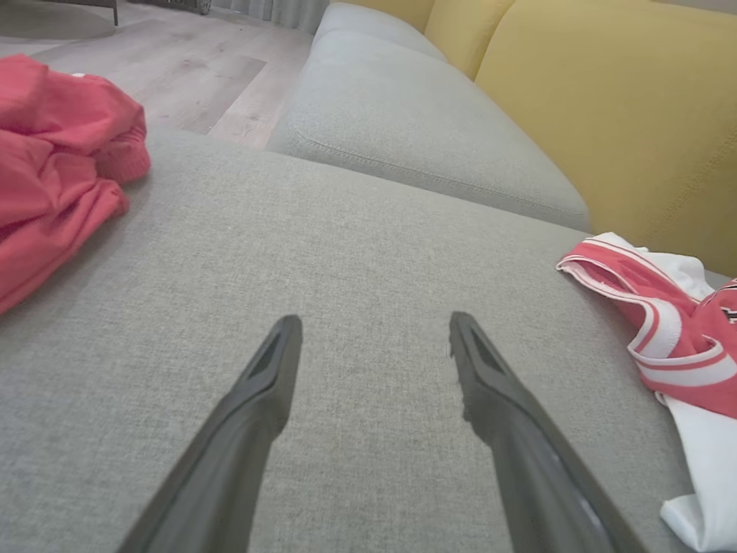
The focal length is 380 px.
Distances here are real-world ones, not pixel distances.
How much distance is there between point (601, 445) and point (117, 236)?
29.9cm

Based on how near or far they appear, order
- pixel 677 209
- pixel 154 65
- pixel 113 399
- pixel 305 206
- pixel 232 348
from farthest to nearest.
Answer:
pixel 154 65, pixel 677 209, pixel 305 206, pixel 232 348, pixel 113 399

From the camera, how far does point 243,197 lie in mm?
291

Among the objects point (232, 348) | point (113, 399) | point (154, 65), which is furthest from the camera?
point (154, 65)

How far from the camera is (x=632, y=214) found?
627 mm

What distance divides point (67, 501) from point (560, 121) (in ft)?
3.349

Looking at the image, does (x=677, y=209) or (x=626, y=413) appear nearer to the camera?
(x=626, y=413)

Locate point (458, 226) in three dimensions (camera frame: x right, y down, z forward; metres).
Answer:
(0.084, -0.047, 0.349)

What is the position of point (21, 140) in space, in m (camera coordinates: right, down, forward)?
(-0.158, -0.062, 0.168)

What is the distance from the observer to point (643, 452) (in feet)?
0.650

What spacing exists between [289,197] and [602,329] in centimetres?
26.2

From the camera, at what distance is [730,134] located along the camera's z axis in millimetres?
506

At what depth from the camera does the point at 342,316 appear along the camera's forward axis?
0.216m

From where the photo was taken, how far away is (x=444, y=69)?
1196mm

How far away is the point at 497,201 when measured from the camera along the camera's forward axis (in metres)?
0.597

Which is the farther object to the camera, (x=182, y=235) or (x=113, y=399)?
(x=182, y=235)

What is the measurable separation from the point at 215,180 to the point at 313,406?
0.699ft

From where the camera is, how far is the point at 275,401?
0.079 metres

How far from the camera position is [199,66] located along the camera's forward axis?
173.9 centimetres

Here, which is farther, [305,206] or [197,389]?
[305,206]

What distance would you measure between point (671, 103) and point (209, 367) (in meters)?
0.770

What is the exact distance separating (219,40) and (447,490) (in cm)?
269.3

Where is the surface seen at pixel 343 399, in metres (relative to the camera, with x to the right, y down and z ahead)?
(-0.012, 0.059, 0.177)
